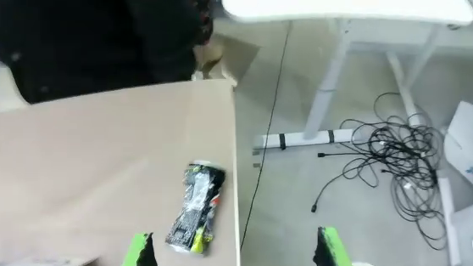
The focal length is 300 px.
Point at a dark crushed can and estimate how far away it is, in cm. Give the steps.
Location: (197, 209)
Edges: (185, 250), (210, 164)
Apparent size = √((210 − 185)² + (250 − 164)²) = 90 px
Physical size ≈ 10.6 cm
Depth = focal length × physical size / apparent size = 300 × 10.6 / 90 = 35.3 cm
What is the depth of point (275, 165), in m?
1.315
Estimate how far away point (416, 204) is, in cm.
117.2
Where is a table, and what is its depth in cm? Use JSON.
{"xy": [86, 161], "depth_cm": 44.3}
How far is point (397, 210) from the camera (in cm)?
117.5
